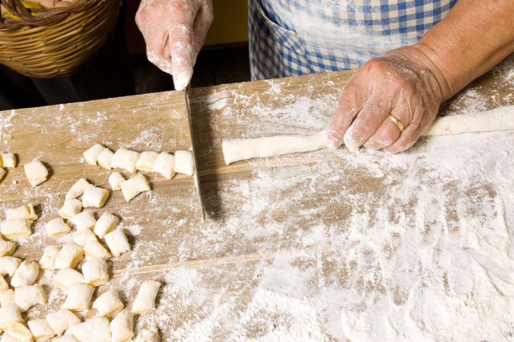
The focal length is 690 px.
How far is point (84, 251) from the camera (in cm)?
72.6
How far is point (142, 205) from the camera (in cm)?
75.9
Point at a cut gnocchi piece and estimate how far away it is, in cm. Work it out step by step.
Pixel: (62, 320)
Endpoints: (48, 322), (78, 318)
Size in pixels = √((78 - 48)² + (322 - 318)²) = 30 px
Real size ≈ 3.0 cm
Depth = focal length · real size / size in pixels = 690 · 3.0 / 30 = 69.0 cm
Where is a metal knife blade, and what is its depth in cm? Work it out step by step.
Pixel: (194, 160)
Endpoints: (186, 88), (203, 223)
Size in pixels = √((203 - 186)² + (223 - 88)²) = 136 px
Real size ≈ 14.6 cm
Depth = focal length · real size / size in pixels = 690 · 14.6 / 136 = 74.1 cm
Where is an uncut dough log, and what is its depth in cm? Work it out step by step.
Pixel: (272, 146)
Endpoints: (224, 151), (327, 140)
Size in pixels = √((327 - 224)² + (151 - 140)²) = 104 px
Real size ≈ 11.8 cm
Depth = focal length · real size / size in pixels = 690 · 11.8 / 104 = 78.3 cm
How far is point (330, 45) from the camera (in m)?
0.84
